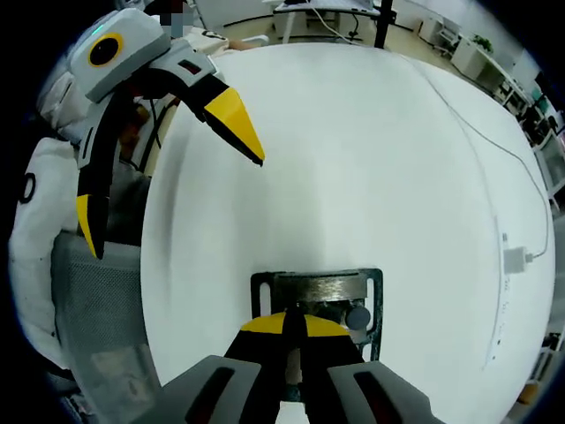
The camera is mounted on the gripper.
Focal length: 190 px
(1) What is the distance between the camera and the point at <414, 250>?
Solution: 7.2 inches.
(2) Compared with the point at <187, 269>, is the point at <320, 323> closer to the camera? Yes or no?
Solution: Yes.
(3) From where this photo was taken, how far away is the point at <189, 257>?
Solution: 7.9 inches.
(4) From the camera's viewpoint, is the point at <346, 147> closer in than the point at <209, 316>? Yes or no?
Solution: No.
(5) depth from camera for the point at <150, 253>
Solution: 8.2 inches.
(6) Based on this photo, what's the distance between the point at <150, 253> and the point at <346, 147>?
Solution: 11.9 inches.
